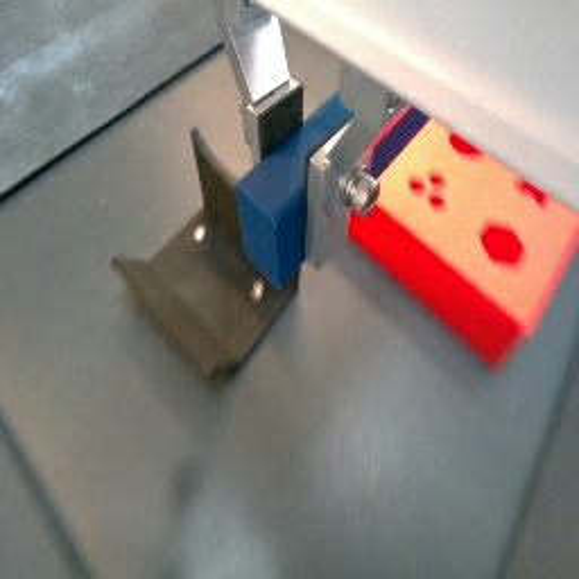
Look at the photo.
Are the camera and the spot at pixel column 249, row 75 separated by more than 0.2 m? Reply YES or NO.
NO
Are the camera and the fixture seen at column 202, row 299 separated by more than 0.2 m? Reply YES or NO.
YES
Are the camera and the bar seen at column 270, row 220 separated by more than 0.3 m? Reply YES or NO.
NO
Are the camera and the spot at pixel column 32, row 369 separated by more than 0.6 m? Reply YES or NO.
NO
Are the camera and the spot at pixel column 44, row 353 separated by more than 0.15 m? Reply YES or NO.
YES
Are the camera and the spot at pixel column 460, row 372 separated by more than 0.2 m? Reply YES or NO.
YES
